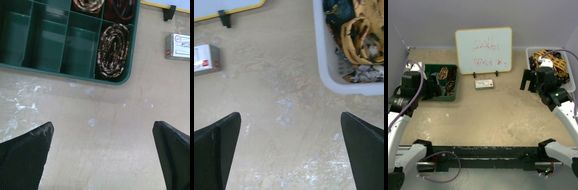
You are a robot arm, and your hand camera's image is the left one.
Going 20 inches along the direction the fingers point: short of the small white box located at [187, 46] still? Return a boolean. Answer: False
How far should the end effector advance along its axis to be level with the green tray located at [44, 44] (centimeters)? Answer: Around 23.0 centimeters.
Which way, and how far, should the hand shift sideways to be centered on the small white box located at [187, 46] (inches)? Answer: Right 7.1 inches.
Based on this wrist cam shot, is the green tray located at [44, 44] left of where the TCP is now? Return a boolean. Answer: True
